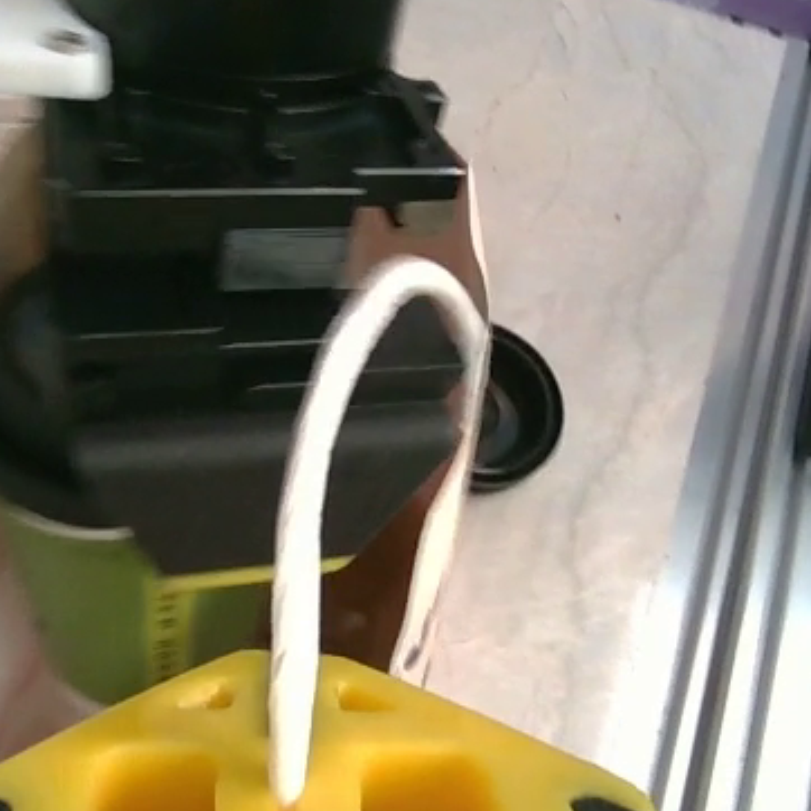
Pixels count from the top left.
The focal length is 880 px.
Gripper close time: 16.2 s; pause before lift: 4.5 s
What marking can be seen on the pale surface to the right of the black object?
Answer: It has faint, wandering vein-like lines, a bit like marble.
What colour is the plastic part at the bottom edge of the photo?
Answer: Yellow
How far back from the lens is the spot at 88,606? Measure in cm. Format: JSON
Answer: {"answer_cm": 20.0}
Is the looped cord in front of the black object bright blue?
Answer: No, the looped cord is white.
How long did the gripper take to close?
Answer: The gripper took 16.2 s to close.
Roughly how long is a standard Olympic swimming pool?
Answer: A standard Olympic swimming pool is 50 metres long.
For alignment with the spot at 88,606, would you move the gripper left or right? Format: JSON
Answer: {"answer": "left"}
